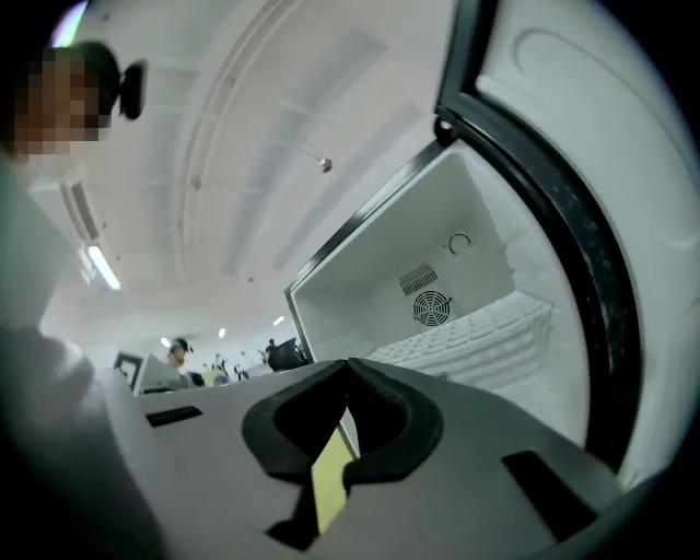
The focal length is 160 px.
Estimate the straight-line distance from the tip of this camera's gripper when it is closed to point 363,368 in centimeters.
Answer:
2.4

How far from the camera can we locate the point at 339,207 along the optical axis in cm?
324.9

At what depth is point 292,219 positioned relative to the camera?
318.1 centimetres

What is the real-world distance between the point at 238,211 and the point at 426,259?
3257 millimetres

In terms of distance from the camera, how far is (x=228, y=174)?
1.886 meters

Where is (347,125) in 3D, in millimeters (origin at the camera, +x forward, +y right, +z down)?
(1867, -10, -2164)

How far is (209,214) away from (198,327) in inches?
123.25

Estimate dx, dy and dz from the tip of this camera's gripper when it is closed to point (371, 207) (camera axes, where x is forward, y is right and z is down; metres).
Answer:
(0.101, 0.038, -0.145)

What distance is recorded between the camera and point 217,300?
3.704 m

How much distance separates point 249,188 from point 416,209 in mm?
2974

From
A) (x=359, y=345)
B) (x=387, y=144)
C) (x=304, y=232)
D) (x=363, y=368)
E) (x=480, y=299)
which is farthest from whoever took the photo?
(x=304, y=232)

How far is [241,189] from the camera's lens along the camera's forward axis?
2.207 m

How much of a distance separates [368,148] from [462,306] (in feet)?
9.684

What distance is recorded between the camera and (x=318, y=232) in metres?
3.636

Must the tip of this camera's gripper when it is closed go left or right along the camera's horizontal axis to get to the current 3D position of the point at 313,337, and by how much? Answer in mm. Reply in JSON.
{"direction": "left", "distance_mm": 63}

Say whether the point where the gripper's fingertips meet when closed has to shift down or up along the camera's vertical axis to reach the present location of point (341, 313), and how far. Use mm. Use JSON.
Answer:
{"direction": "down", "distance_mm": 38}

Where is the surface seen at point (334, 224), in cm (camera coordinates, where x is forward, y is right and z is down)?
(340.0, -29.4, -109.9)

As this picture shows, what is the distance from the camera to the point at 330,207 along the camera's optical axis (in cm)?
326.3

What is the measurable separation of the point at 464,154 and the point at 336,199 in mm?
3312

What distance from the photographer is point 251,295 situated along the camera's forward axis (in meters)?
3.960

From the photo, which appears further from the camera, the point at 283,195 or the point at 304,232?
the point at 304,232

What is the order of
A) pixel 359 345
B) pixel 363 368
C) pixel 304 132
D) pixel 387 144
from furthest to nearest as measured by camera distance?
pixel 387 144, pixel 304 132, pixel 359 345, pixel 363 368

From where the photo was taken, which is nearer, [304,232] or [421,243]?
[421,243]

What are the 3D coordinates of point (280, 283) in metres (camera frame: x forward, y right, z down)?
(4.227, -1.805, 0.197)

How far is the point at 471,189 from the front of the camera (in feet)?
0.555

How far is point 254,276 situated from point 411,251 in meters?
4.574

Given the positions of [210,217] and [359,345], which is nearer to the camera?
[359,345]
